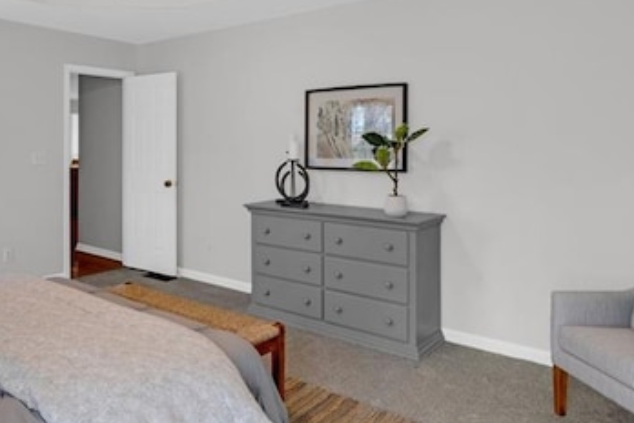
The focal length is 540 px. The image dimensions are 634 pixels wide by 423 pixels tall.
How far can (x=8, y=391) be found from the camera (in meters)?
1.50

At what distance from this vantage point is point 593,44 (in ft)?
11.0

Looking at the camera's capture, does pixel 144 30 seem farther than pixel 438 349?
Yes

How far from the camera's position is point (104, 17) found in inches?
165

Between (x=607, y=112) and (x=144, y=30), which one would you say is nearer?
(x=607, y=112)

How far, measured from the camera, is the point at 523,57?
355 cm

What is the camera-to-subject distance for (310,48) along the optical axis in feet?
14.2

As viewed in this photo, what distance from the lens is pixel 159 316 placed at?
7.27 feet

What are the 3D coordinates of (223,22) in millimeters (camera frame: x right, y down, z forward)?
(-834, -1671, 4596)

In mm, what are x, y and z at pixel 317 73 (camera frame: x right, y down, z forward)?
(-8, -1113, 4335)

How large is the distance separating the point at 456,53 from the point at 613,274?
5.28 feet

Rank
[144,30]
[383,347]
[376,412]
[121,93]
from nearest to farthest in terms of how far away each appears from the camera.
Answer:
1. [376,412]
2. [383,347]
3. [144,30]
4. [121,93]

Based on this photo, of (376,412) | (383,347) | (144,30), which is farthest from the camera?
(144,30)

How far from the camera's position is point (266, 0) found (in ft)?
12.9

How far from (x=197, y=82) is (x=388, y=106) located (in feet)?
6.47

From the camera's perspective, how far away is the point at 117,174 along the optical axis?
5.88m

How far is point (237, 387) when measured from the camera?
1.75 metres

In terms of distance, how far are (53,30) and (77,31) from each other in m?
0.22

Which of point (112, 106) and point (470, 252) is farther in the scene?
point (112, 106)

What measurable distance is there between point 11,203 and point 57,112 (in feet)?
3.07

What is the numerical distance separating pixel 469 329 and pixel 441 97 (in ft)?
5.10

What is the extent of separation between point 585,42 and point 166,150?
3541 millimetres

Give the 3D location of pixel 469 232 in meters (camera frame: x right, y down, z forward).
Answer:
(0.97, 0.12, 3.84)
